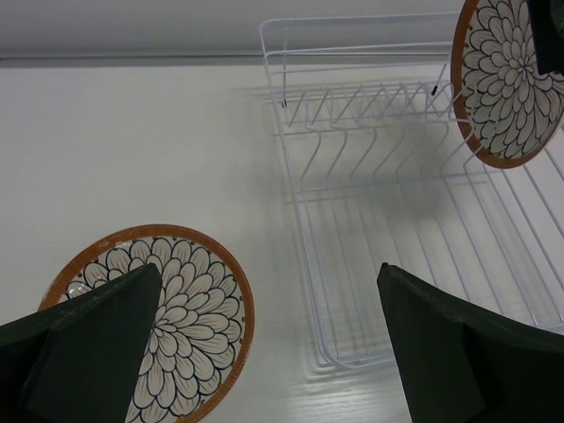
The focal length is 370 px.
The off-center distance of the rack near x=390, y=186 from the gripper centerline is 14.7 centimetres to the right.
Lining my fingers up with the plate near x=201, y=336 takes a sideways move of 7.5 centimetres to the left.
Looking down the gripper's axis, the fingertips are behind the plate near x=201, y=336 by 7.4 centimetres.
Measured along the approach axis, the fingertips are short of the rack near x=390, y=186 by 26.6 centimetres.
